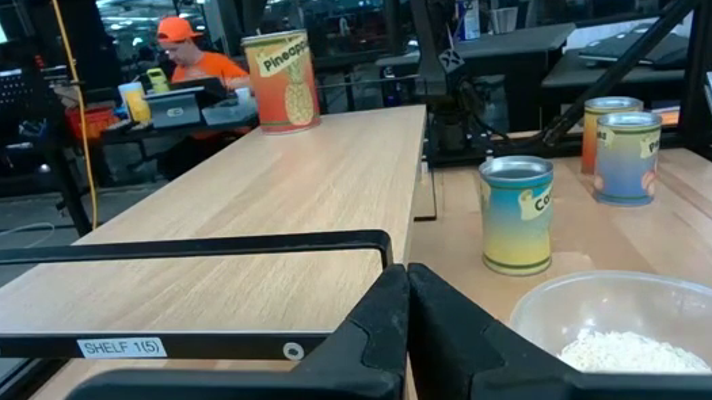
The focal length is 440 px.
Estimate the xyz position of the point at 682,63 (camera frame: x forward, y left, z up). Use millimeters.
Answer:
(870, -660, 277)

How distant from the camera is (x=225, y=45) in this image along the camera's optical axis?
133.35 inches

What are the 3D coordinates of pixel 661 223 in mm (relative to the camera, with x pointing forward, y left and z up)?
(473, -335, -25)

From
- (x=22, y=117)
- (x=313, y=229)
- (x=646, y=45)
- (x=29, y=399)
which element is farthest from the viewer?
(x=22, y=117)

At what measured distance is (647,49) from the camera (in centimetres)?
64.1

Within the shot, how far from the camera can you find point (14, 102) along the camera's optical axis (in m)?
1.889

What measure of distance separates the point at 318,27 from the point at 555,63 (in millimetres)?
2537

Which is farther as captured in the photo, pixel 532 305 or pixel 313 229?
pixel 532 305

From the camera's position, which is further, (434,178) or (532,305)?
(434,178)

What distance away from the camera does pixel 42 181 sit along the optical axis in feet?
11.655

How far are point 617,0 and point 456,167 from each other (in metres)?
3.629

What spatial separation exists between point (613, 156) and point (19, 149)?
2407 mm

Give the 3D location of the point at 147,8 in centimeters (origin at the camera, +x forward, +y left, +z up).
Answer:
(330.9, 157.2, 143.9)

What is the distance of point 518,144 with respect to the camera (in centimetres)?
73.7

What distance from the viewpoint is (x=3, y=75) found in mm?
1829

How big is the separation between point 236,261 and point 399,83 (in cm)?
102.2

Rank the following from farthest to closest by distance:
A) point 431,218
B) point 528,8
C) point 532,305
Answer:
point 528,8 → point 431,218 → point 532,305

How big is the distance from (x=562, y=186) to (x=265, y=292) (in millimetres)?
538

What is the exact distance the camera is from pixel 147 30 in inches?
132.15

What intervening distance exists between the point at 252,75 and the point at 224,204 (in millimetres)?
221

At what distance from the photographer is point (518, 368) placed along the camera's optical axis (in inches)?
2.28

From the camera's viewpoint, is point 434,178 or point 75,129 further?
point 75,129

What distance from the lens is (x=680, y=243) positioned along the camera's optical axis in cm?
43.0
